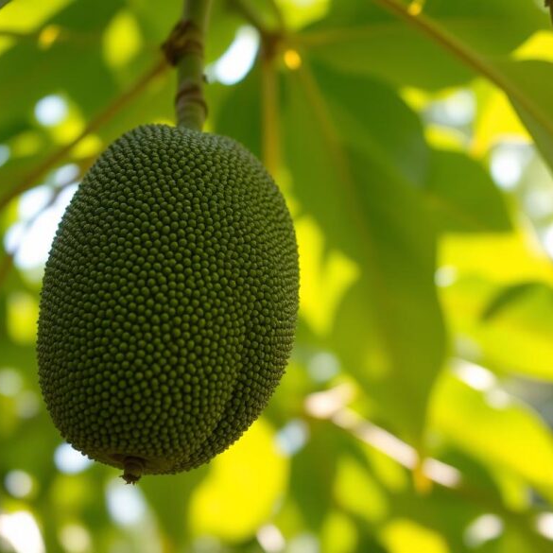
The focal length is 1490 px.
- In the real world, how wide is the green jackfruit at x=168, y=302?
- 0.6 ft
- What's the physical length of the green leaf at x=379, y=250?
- 1.3 ft
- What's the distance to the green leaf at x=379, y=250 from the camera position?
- 5.0 ft
